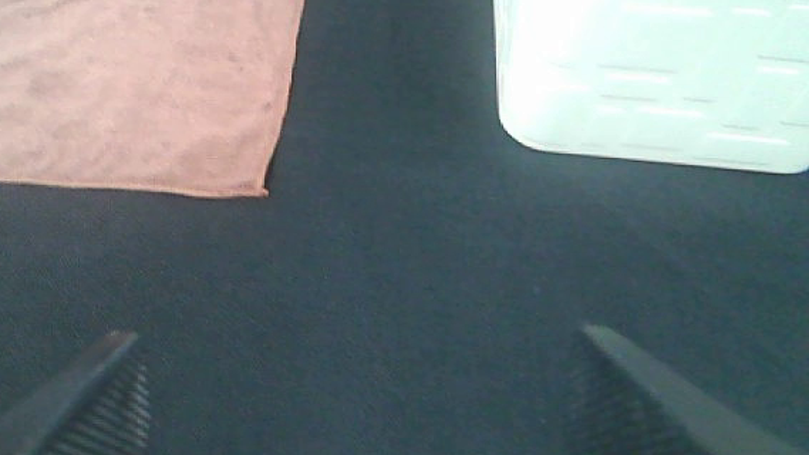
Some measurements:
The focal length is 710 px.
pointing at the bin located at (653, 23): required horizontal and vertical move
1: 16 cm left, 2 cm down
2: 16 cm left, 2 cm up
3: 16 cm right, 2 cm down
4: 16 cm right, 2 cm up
4: 16 cm right, 2 cm up
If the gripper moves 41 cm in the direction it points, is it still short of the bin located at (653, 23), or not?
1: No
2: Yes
1: No
